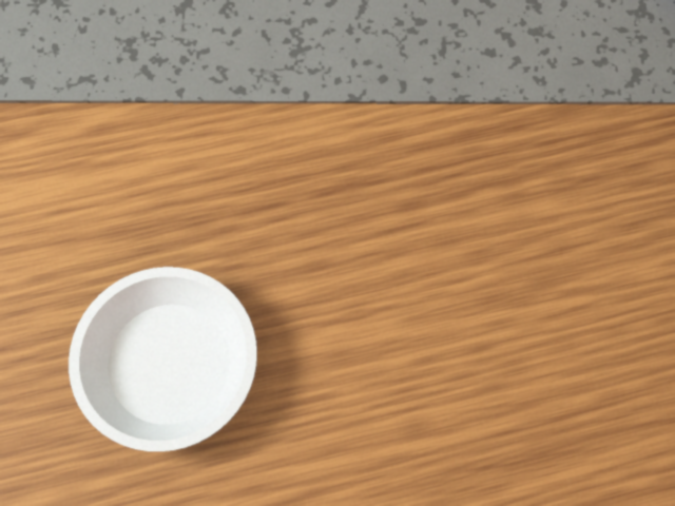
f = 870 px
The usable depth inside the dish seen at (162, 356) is 0.012 metres.
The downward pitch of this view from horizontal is 71°.
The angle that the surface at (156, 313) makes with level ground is 1°.
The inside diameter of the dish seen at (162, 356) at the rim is 0.054 metres.
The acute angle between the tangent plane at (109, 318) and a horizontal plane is 59°.
